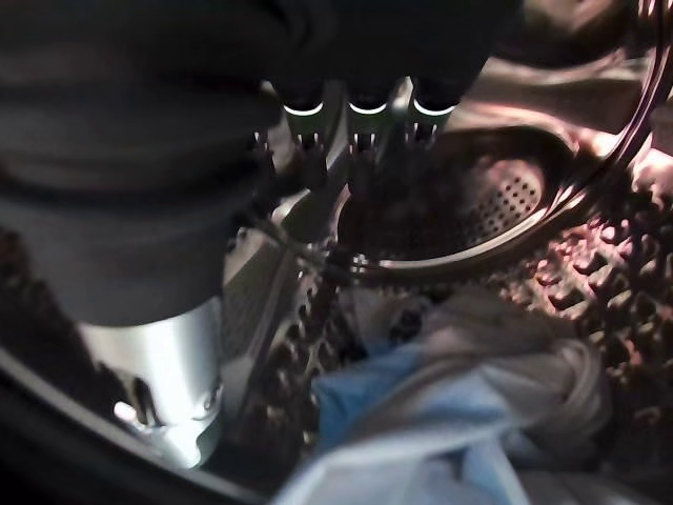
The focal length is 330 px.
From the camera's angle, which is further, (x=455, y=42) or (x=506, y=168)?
(x=506, y=168)

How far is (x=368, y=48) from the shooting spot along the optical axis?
0.200 ft

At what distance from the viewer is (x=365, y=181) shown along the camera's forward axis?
0.590 feet

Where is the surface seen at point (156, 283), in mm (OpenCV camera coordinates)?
(-33, 3, 67)

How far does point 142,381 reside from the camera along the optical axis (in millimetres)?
82

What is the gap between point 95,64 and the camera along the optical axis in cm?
4.1

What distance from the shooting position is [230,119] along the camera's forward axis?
56mm

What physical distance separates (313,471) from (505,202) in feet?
1.587

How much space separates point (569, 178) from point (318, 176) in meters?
0.448

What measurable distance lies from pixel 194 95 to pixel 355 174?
0.428ft

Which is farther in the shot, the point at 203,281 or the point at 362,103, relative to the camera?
the point at 362,103

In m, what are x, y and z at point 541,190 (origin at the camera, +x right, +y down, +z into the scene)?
(0.308, -0.108, 0.465)

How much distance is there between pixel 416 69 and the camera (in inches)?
2.73

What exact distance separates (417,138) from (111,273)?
0.396 ft

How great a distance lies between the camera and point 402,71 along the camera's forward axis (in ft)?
0.227

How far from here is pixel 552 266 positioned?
0.426 metres

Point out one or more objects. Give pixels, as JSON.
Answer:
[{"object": "perforated metal drum", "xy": [494, 200]}]

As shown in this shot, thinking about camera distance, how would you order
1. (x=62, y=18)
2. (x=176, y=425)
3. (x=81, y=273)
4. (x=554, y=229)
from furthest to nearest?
(x=554, y=229) > (x=176, y=425) > (x=81, y=273) > (x=62, y=18)
